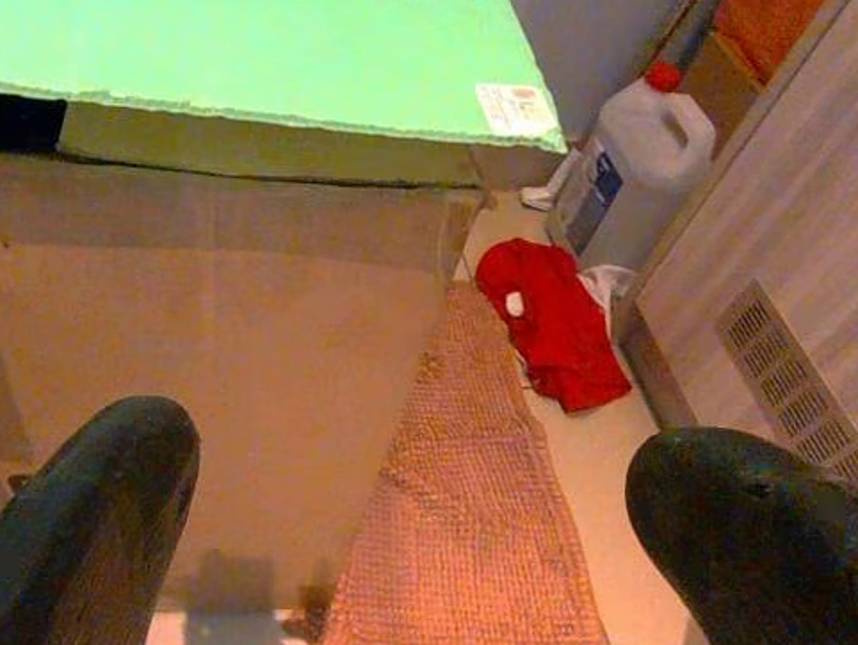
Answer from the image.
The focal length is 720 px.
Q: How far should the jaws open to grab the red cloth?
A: Around 0.119 m
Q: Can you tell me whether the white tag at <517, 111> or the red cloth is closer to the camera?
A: The white tag
